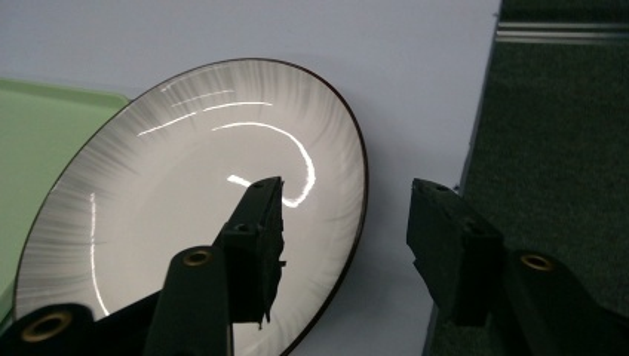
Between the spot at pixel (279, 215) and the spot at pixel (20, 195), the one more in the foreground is the spot at pixel (279, 215).
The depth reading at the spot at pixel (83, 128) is 258 mm.
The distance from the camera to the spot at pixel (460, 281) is 71 mm.
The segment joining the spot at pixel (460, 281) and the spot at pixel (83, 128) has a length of 294 mm.
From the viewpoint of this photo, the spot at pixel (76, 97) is 274 mm away.
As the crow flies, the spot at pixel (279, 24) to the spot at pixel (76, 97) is 185 mm.
